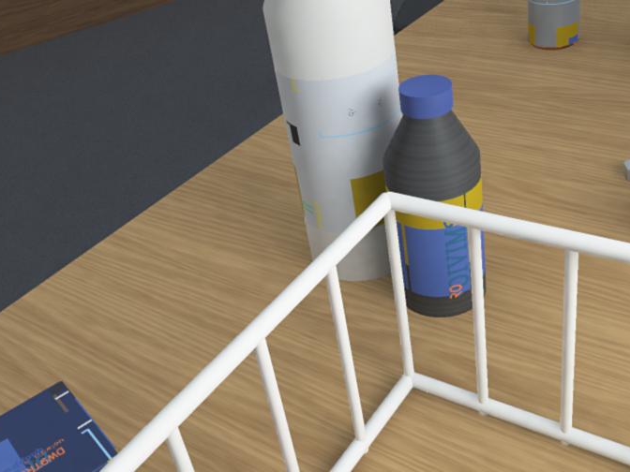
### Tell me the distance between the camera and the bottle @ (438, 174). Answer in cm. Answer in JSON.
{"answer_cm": 44.0}

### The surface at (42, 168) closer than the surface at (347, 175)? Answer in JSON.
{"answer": false}

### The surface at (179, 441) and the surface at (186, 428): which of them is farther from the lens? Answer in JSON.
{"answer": "surface at (186, 428)"}

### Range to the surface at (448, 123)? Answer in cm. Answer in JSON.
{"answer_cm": 44.0}

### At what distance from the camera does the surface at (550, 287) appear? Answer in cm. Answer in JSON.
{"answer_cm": 50.4}

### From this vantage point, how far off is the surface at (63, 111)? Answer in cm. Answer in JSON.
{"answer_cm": 257.1}

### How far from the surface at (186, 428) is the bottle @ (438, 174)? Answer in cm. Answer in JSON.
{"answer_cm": 20.5}

